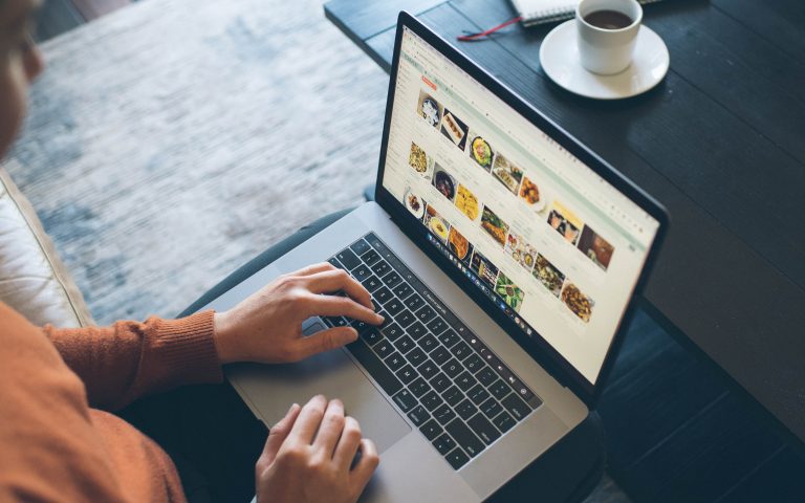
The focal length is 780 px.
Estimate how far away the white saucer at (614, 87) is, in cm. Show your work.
Edges: (538, 55), (669, 63)
True size ≈ 19.4 cm
Size in pixels = √((669 - 538)² + (63 - 55)²) = 131 px
Distance = focal length × true size / size in pixels = 780 × 19.4 / 131 = 115.5 cm
